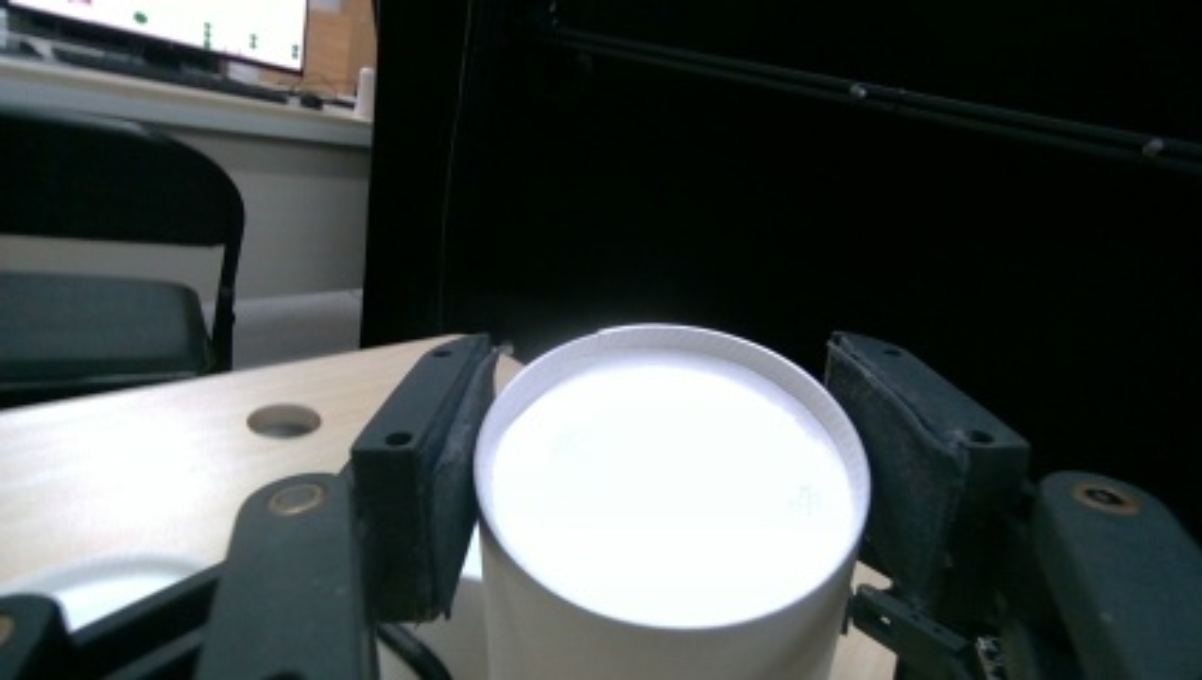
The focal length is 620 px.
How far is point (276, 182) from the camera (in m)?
1.478
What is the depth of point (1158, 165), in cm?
78.6
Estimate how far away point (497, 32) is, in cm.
136.3
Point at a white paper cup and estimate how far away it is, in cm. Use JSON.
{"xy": [673, 466], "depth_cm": 8.4}
